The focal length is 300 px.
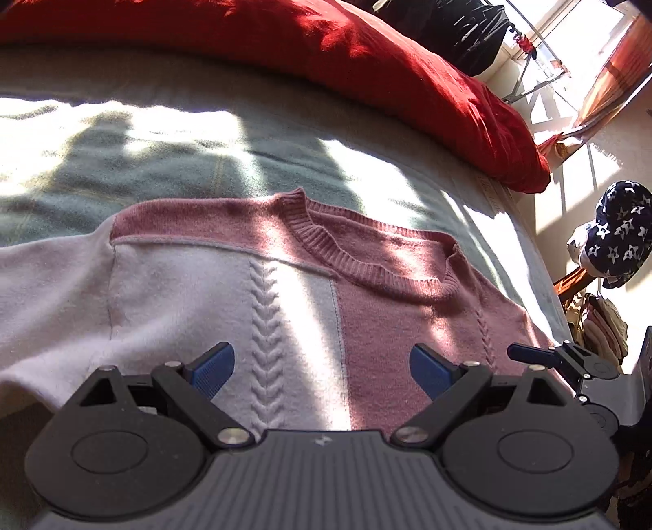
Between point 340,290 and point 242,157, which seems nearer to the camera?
point 340,290

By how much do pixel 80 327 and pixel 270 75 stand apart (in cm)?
43.9

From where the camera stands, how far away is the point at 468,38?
44.71 inches

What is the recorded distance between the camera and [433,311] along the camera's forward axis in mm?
275

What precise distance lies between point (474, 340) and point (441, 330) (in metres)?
0.048

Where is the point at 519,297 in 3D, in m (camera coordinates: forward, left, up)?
(0.425, -0.324, -0.035)

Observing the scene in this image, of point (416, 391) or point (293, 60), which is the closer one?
point (416, 391)

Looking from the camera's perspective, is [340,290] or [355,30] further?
[355,30]

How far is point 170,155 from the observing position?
0.242m

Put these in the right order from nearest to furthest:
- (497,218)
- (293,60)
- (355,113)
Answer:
1. (293,60)
2. (355,113)
3. (497,218)

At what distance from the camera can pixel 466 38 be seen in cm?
115.1

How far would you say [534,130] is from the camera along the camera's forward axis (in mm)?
1573

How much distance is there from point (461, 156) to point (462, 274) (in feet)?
1.317

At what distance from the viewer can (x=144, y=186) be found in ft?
0.697

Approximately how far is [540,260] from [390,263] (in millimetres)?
564

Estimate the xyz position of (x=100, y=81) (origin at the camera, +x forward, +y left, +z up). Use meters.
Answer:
(0.245, 0.281, 0.245)

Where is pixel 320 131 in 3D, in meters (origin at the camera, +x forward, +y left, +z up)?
(0.375, 0.002, 0.192)

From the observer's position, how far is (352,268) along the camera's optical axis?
0.850 feet

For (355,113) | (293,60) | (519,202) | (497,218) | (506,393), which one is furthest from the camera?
(519,202)

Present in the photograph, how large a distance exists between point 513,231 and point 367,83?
1.405 feet

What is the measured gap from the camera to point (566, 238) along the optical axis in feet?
4.195

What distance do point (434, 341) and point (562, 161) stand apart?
6.150 feet

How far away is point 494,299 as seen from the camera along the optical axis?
13.79 inches
